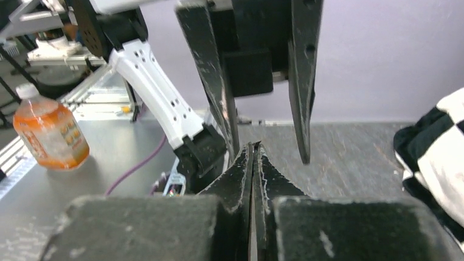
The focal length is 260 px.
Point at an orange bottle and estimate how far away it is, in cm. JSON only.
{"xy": [48, 132], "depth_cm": 53.2}
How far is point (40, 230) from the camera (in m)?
0.48
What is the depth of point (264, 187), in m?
0.08
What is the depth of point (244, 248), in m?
0.06
